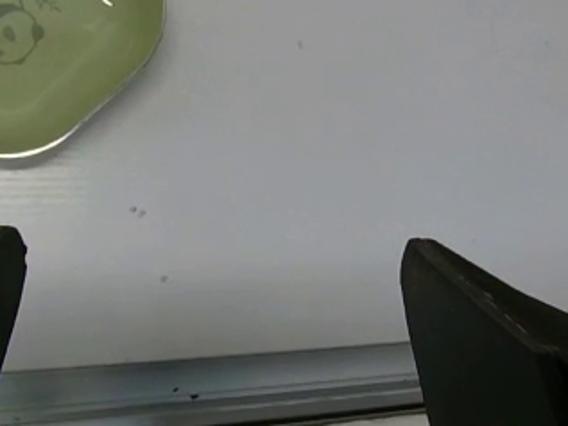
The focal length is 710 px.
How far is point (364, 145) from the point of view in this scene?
43.9cm

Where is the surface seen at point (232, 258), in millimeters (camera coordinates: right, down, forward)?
(-30, 26, 408)

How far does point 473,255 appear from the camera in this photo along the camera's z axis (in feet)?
1.524

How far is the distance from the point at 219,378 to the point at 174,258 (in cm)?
7.4

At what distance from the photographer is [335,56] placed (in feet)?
1.423

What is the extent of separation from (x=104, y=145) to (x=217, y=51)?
87 millimetres

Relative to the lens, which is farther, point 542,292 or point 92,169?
point 542,292

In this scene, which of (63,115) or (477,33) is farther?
(477,33)

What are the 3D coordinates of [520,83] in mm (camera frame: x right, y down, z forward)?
(159, -88, 481)

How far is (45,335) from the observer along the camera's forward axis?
1.217 ft

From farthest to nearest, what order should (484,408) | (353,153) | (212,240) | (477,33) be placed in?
(477,33) > (353,153) > (212,240) > (484,408)

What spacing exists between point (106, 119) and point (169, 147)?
0.127 feet

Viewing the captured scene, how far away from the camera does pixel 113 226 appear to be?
0.385 metres

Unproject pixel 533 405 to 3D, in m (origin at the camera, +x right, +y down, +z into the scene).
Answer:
(0.029, 0.023, 0.087)

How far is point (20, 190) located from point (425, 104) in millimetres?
254

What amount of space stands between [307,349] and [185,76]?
0.176 metres

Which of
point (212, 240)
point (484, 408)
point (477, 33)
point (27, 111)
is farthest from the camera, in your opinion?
point (477, 33)

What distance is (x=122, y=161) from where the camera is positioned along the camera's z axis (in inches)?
15.24

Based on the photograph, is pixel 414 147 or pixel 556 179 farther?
pixel 556 179

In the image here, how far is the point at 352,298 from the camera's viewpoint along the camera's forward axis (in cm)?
43.4

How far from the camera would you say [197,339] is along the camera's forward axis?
0.400 m

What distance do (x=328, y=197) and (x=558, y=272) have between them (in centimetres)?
17.4

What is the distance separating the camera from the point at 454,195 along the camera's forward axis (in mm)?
460
